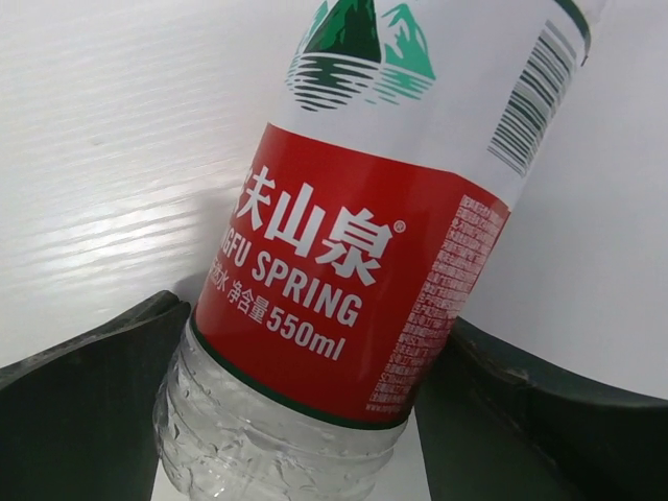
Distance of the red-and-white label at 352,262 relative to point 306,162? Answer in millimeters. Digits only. 22
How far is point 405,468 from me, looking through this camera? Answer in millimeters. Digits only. 162
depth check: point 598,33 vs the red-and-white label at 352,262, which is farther point 598,33
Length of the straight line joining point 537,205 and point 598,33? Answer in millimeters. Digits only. 55
